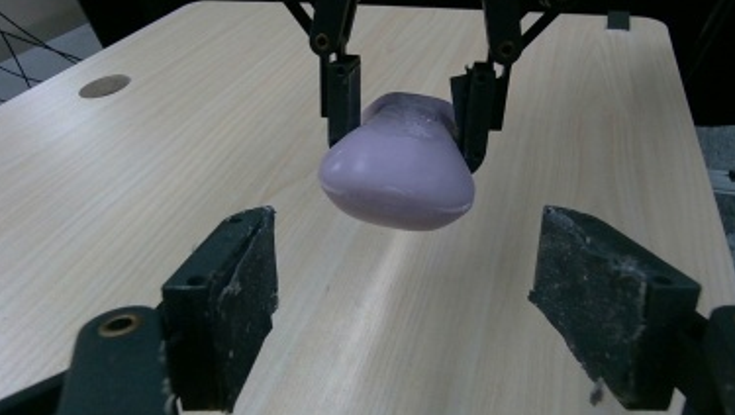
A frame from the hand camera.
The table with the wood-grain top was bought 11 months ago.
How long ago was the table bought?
11 months ago
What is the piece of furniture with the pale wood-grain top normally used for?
A table is normally used for working at or putting things on.
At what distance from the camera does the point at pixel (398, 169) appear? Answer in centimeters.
Roughly 13.6 cm.
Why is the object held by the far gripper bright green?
It isn't green; the object held by the far gripper is pale purple.
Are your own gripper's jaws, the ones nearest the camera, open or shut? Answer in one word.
Open
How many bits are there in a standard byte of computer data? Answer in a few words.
Eight bits
